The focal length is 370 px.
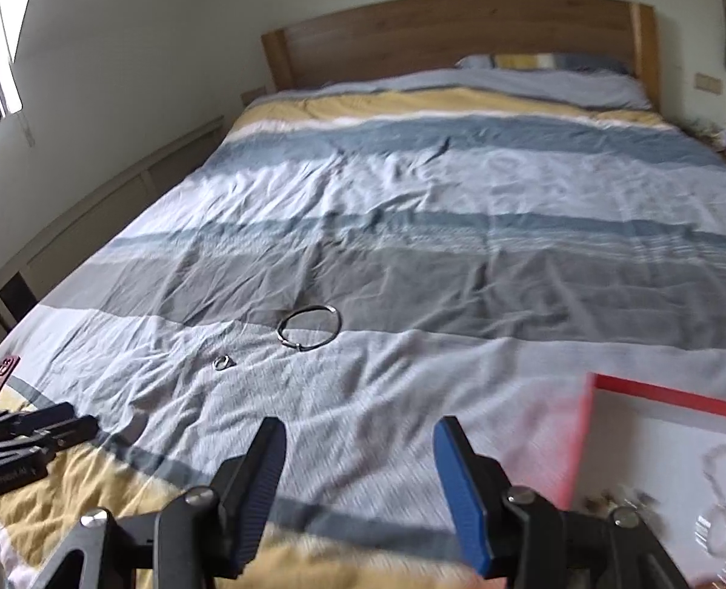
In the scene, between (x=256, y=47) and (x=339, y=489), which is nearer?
(x=339, y=489)

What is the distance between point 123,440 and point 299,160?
809 millimetres

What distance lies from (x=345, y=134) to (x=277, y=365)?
3.007 ft

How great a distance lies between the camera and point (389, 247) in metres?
0.493

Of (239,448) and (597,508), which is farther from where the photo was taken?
(239,448)

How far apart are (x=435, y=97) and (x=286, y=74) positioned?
35.76 inches

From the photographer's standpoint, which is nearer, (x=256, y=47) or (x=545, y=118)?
(x=545, y=118)

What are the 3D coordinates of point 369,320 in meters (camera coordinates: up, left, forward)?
(-0.027, -0.007, 0.385)

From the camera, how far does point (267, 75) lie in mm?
1713

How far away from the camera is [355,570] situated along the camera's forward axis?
192mm

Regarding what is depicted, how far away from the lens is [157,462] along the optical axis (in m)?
0.287

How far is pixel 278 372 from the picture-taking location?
13.83 inches

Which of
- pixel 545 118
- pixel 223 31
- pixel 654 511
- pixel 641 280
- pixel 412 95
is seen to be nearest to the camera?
pixel 654 511

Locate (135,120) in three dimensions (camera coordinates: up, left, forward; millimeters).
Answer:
(866, 1078, 1400)

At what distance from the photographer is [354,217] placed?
1.916 ft

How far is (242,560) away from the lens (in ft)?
0.198

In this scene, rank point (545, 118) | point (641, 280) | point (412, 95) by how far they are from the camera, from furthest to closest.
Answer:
point (412, 95) → point (545, 118) → point (641, 280)

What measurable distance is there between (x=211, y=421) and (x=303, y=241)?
31.2cm

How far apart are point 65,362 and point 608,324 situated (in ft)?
2.371

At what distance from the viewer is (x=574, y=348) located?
0.297m

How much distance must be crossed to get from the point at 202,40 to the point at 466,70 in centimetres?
147.9

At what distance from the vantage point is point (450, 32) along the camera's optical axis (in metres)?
1.300

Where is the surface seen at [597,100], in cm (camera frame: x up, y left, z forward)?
(72.5, -84.0, 101.3)
